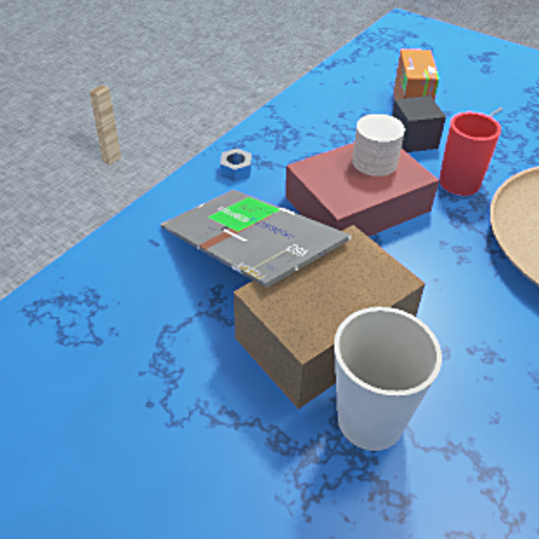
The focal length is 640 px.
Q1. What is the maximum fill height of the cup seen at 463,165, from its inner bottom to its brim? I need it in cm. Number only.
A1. 6

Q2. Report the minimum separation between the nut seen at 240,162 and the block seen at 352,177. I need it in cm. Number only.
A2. 5

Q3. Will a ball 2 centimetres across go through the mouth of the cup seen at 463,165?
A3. yes

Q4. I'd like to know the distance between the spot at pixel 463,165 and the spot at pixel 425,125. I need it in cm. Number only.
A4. 8

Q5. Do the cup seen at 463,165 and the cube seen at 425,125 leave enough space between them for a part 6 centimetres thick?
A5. no

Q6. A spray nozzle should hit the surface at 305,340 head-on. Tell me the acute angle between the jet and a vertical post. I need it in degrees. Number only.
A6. 0

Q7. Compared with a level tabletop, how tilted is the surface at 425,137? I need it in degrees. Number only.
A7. 90

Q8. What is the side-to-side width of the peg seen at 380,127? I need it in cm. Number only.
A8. 5

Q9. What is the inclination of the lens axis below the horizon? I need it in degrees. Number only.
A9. 47

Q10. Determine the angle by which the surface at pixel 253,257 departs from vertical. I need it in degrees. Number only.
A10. 69

